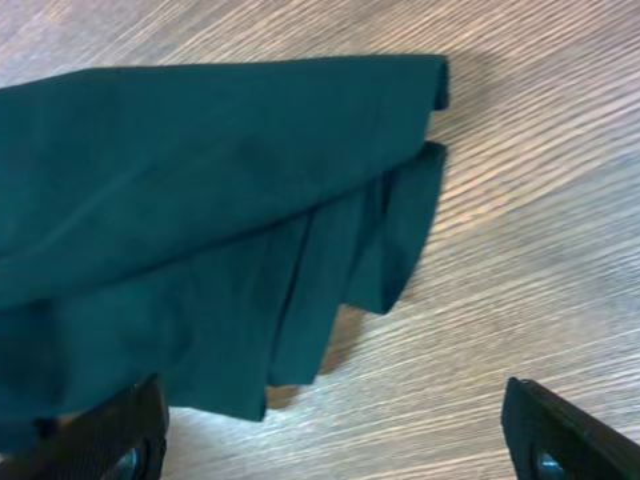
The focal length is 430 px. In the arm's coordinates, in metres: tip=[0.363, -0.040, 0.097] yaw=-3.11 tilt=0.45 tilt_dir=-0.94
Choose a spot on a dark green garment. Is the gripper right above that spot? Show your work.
Dark green garment: at (170, 206)
Going straight down, the gripper lands at: (407, 302)
Offset right in the picture ≈ -0.108 m
Offset up in the picture ≈ 0.043 m
Picture right, in the arm's axes = (cos(yaw), sin(yaw)) = (cos(-3.11), sin(-3.11)) = (-1.000, -0.032)
Picture up, in the arm's axes = (-sin(yaw), cos(yaw)) = (0.032, -1.000)
Move = offset right × picture right + offset up × picture up = -0.108 × (-1.000, -0.032) + 0.043 × (0.032, -1.000) = (0.109, -0.040) m
New position = tip + move = (0.363, -0.040) + (0.109, -0.040) = (0.472, -0.080) m
Distance to move = √(0.109² + (-0.040)²) = 0.116 m
Lined up (within 0.02 m)? 0.116 ≥ 0.02, so no
